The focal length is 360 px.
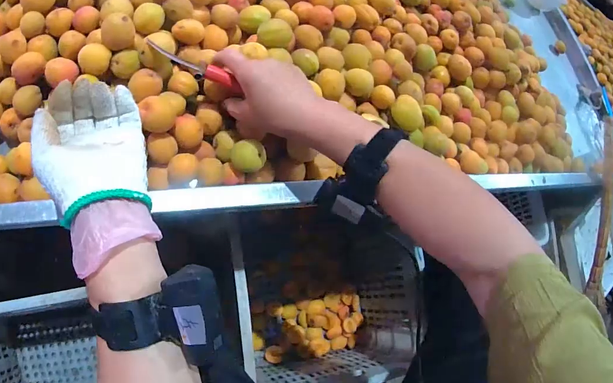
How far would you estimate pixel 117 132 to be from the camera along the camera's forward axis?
0.284 m

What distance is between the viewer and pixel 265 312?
0.793 m

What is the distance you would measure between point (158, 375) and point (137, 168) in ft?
0.520

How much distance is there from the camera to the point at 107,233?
0.216 metres

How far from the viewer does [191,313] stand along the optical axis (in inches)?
8.70

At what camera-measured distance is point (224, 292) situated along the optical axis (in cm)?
53.3

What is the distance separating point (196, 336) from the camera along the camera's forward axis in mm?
222

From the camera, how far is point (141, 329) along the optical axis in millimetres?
222

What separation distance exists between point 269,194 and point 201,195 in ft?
0.251

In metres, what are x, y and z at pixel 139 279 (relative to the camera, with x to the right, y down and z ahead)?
(-0.115, 0.062, 0.228)

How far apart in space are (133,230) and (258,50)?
0.880ft

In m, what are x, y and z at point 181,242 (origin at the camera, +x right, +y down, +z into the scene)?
(-0.190, 0.077, 0.527)

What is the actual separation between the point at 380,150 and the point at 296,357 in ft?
2.015

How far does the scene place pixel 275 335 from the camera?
2.563 feet

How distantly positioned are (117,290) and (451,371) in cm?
45.6

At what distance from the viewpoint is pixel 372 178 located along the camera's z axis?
32.2cm

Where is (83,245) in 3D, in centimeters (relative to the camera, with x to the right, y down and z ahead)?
(-15.2, 3.7, 21.3)
